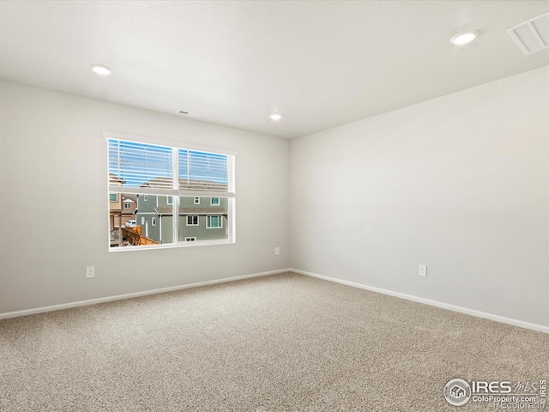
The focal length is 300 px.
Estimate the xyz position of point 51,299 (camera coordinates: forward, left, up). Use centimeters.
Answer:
(315, 231, -98)

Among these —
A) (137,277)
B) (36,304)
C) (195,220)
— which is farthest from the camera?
(195,220)

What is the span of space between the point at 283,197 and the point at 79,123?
9.97ft

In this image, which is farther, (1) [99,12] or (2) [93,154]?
(2) [93,154]

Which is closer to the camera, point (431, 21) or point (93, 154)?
point (431, 21)

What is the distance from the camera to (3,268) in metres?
2.91

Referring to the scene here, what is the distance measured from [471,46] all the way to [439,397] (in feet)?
7.98

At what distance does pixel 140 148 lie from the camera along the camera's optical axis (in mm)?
3799

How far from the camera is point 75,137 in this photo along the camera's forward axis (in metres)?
3.31

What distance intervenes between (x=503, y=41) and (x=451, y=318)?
2396mm

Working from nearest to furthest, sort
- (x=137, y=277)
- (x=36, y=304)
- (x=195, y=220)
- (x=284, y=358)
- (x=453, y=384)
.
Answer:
1. (x=453, y=384)
2. (x=284, y=358)
3. (x=36, y=304)
4. (x=137, y=277)
5. (x=195, y=220)

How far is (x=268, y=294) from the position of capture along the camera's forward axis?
3752mm

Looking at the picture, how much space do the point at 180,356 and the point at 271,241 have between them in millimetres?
2949

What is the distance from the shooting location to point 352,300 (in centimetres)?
350

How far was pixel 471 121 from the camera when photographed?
3068mm

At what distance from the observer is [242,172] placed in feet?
15.3

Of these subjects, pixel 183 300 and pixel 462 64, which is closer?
pixel 462 64

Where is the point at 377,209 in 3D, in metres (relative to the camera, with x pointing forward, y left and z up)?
(3.95, -1.33, -0.05)

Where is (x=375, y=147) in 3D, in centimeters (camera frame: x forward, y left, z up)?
(398, -132, 77)

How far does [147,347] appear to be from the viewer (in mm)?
2311

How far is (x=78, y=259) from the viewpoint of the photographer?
3303 millimetres

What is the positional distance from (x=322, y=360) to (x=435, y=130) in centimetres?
270

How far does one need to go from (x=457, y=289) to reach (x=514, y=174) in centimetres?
125
